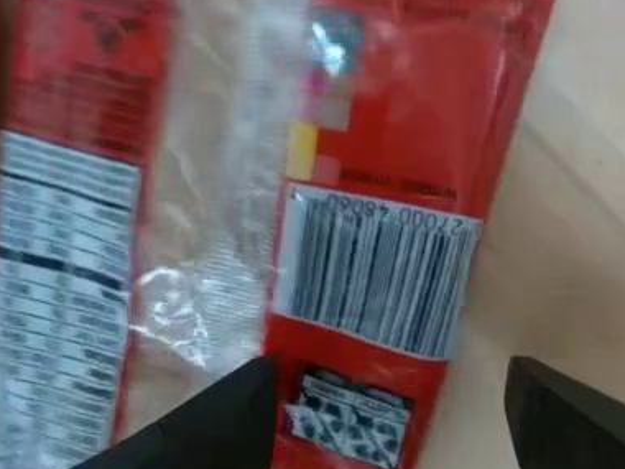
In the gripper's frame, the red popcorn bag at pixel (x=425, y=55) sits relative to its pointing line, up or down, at 61 millimetres up.
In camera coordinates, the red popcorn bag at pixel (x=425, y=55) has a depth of 90 millimetres.
